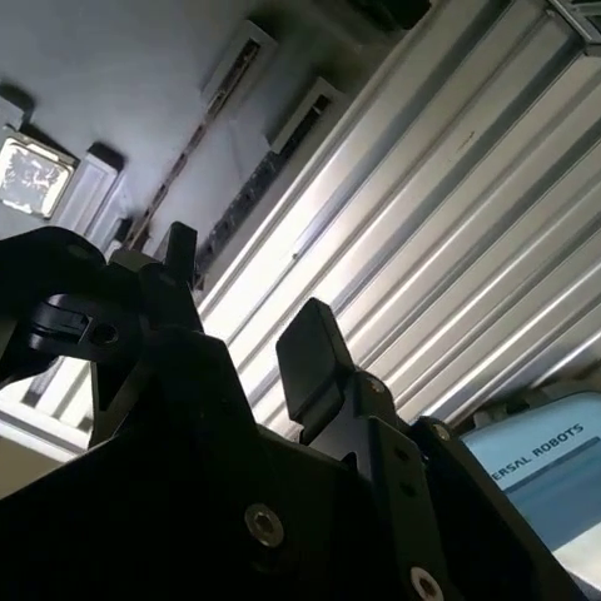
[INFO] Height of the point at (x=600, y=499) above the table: 36 millimetres
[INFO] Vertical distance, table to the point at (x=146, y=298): 150 millimetres
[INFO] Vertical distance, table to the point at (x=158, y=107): 0 millimetres
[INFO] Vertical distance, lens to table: 242 millimetres
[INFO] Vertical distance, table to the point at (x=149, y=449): 187 millimetres
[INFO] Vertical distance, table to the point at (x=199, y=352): 166 millimetres
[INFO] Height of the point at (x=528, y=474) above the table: 37 millimetres
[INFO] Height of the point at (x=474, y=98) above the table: 0 millimetres
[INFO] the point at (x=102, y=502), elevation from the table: 198 millimetres
